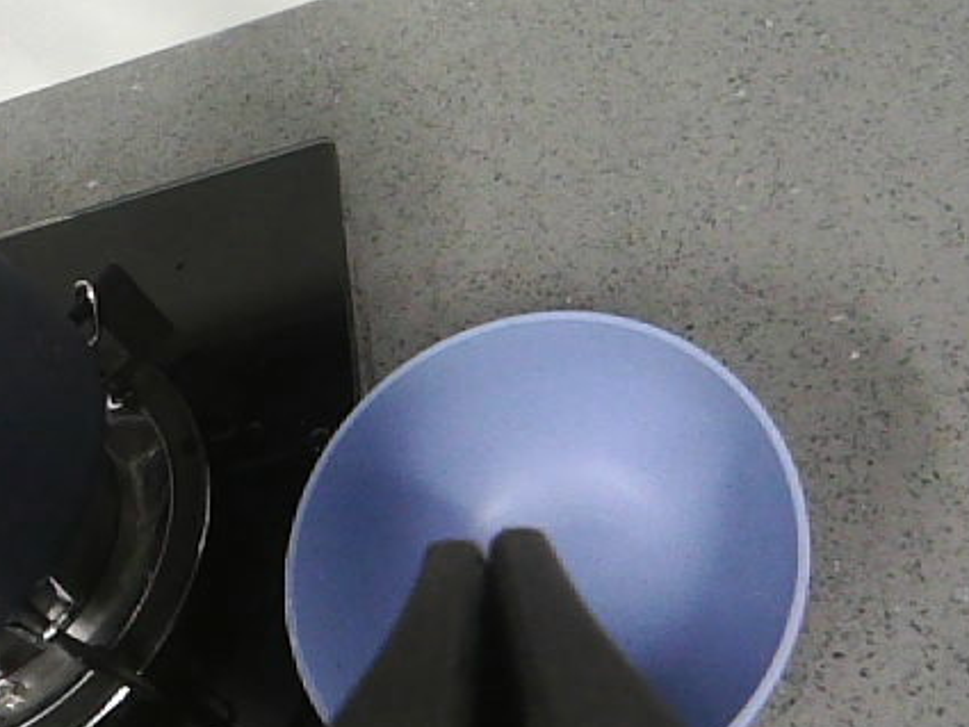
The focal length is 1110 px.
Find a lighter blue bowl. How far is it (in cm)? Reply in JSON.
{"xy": [587, 429], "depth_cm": 38.2}
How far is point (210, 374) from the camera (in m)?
0.464
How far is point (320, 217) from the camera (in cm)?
49.5
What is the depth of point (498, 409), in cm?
37.8
